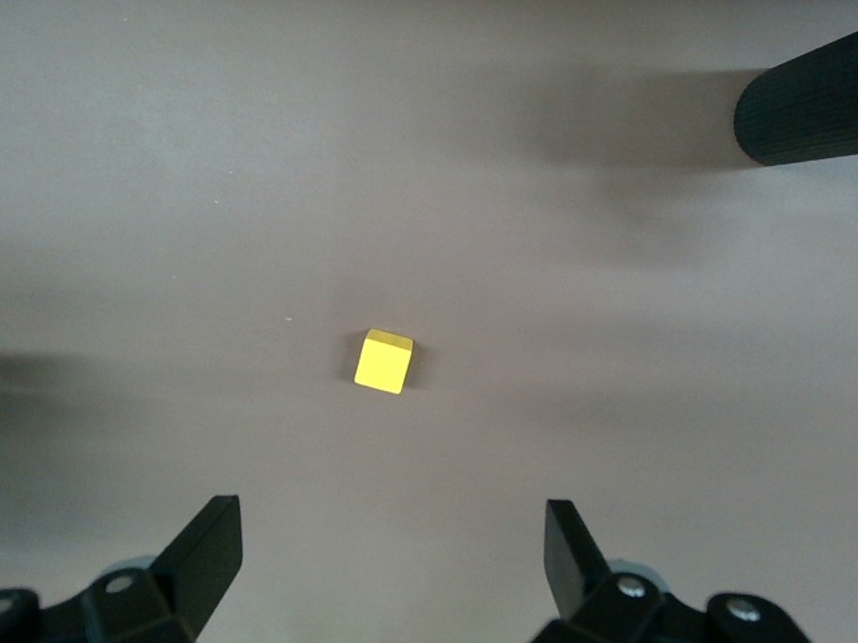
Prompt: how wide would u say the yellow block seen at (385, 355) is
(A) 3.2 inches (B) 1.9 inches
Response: B

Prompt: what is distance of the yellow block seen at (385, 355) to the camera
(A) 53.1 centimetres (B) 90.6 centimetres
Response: A

